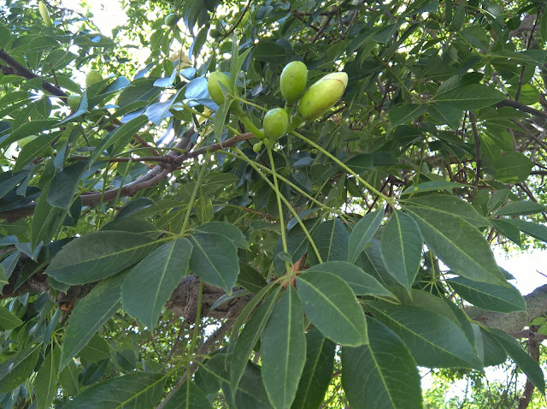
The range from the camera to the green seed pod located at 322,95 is 646 mm.
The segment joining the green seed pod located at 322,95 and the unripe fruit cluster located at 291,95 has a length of 35 mm.
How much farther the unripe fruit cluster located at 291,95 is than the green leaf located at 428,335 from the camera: 120 mm.
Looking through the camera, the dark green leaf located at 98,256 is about 615 mm away.
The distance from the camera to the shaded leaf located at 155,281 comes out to 553 mm.
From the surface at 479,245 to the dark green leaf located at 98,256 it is 313 mm.
